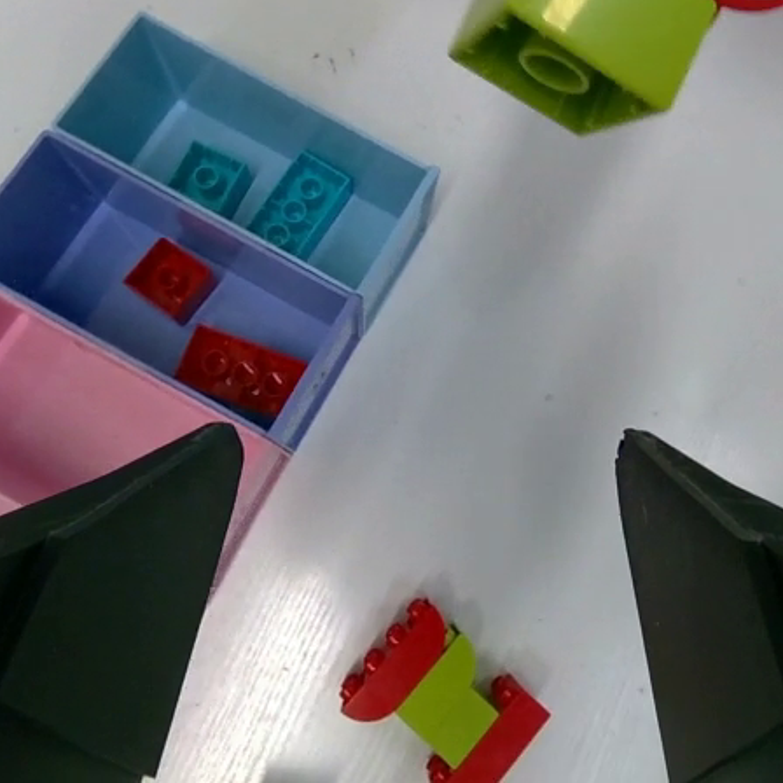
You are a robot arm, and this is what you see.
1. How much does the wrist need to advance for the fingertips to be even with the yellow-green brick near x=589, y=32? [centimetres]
Still 2.2 centimetres.
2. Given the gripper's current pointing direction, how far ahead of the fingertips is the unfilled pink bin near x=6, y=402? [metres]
Approximately 0.126 metres.
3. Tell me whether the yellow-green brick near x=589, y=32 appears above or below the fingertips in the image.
The yellow-green brick near x=589, y=32 appears above the fingertips in the image.
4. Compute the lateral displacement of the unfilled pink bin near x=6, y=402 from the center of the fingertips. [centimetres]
22.3 centimetres left, approximately.
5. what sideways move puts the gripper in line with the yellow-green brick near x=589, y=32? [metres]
About 0.027 metres right, I think.
